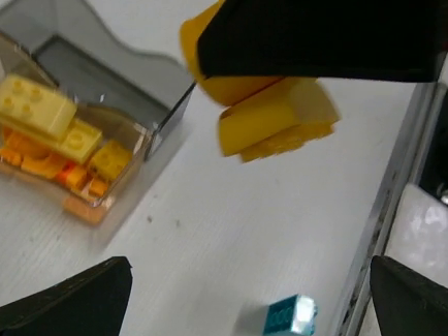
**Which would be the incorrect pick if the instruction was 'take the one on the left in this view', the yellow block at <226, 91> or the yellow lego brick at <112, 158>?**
The yellow block

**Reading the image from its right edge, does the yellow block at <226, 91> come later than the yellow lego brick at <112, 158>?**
No

